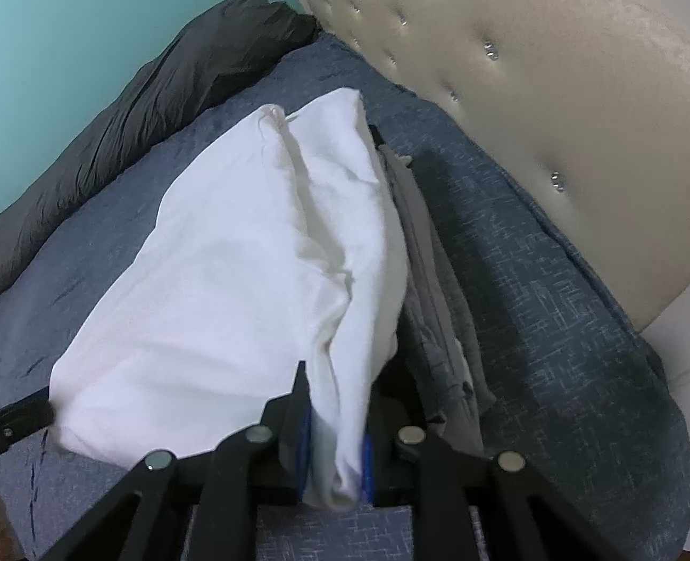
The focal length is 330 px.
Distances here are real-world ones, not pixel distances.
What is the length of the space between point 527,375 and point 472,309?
0.08 meters

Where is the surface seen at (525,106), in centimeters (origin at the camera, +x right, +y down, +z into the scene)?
(15.4, -14.8, 21.9)

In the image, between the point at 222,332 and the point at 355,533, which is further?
the point at 355,533

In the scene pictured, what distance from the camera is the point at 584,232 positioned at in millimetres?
228

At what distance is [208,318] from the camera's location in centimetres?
16.3

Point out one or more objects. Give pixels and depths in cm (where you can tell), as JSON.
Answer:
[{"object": "white garment", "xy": [242, 274]}, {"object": "tufted headboard", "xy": [576, 82], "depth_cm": 14.5}, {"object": "blue bed", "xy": [550, 307], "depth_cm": 24.0}]

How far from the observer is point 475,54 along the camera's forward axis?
0.787 ft

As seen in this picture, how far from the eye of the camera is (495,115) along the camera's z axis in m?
0.28

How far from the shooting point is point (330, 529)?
0.654ft

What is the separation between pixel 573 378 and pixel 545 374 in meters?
0.03

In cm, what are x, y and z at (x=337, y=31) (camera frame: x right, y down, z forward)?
(-1.5, -60.8, 63.5)

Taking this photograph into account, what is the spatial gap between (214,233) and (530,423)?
264 mm

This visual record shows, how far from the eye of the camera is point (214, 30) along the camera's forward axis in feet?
2.11

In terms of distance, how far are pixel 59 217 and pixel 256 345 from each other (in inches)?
50.35

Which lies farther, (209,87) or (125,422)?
(209,87)

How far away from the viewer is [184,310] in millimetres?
173

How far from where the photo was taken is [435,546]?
0.04 m

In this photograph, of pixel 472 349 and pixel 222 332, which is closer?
pixel 222 332
